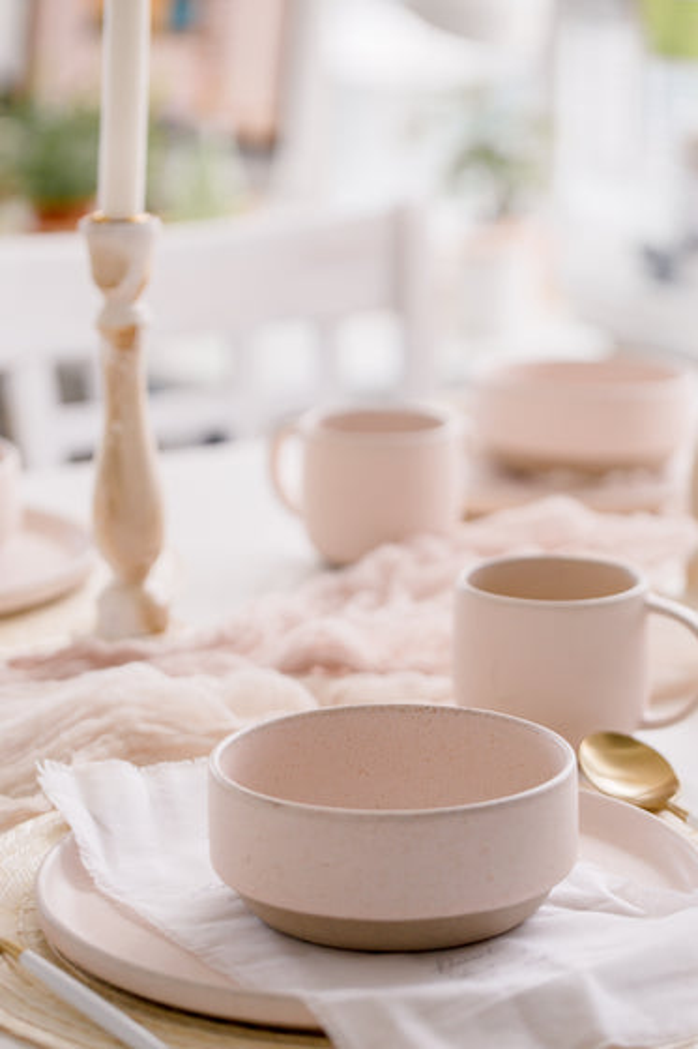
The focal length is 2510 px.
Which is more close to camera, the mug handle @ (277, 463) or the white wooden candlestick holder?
the white wooden candlestick holder

